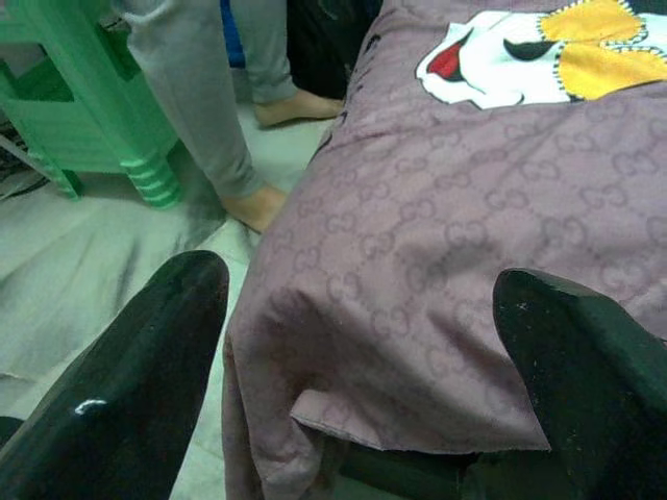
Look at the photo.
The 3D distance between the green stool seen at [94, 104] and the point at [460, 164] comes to 82 cm.
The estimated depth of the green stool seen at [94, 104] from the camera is 80 cm.
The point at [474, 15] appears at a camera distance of 35 cm.
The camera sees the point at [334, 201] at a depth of 22 cm.
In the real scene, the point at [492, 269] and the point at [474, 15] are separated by 28 cm, point to point.
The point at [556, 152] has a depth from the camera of 19 cm.
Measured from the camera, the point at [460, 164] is 20 cm away.
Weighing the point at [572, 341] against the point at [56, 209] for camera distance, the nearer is the point at [572, 341].
